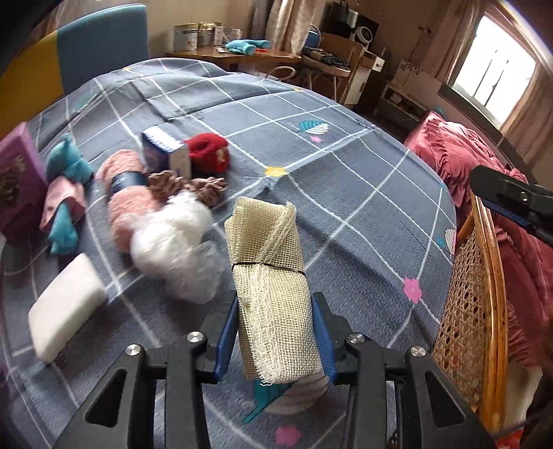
Nearer to camera: pixel <162, 292>, or the bed located at <346, 193>?
Answer: pixel <162, 292>
Estimate the camera's range to pixel <251, 185>. (in inches) A rough figure will do. Spell it out.
Answer: nine inches
What's the distance between pixel <179, 343> and the bed located at <346, 193>? (in inches) A rough figure will do. Spell it out.
Answer: nine inches
Tell me which of pixel <118, 353> and pixel <267, 160> is more distant from the lens.
Answer: pixel <267, 160>
Depth reading at pixel <430, 217>? (in inches) A rough figure will do. Spell it out.
Answer: ten inches
what is distance between pixel <251, 185> and pixel <430, 217>
(in inches) A rough figure will do. Spell it out.
Answer: eleven inches
What's the spatial distance between pixel <118, 353> and pixel <139, 249>? (in inches) A rough figure will do. Spell it out.
Answer: three inches
